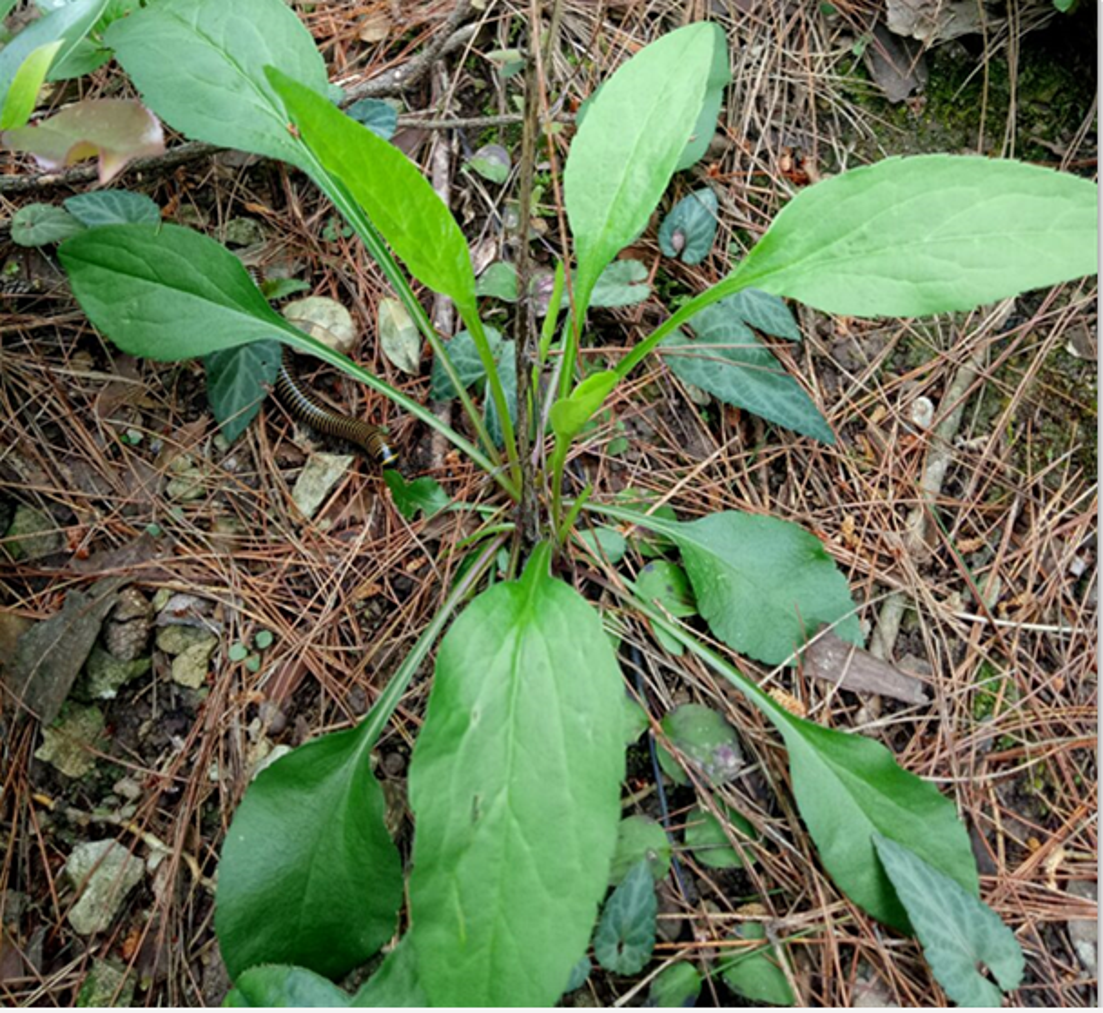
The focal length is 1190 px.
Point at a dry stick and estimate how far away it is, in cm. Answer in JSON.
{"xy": [927, 500], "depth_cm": 38.5}
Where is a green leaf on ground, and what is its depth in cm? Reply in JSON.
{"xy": [309, 863], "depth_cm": 31.1}
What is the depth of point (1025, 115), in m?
0.419
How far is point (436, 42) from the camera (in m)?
0.410
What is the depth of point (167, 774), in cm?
34.4
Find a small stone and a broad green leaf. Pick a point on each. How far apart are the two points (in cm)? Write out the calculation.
Small stone: pixel (100, 883), depth ≈ 33.4 cm
Broad green leaf: pixel (926, 235), depth ≈ 30.3 cm
Gap across the image ≈ 28.3 cm
Depth gap = 33.4 - 30.3 = 3.1 cm
Straight-line distance = √(gap across the image² + depth gap²) = √(28.3² + 3.1²) = 28.5 cm
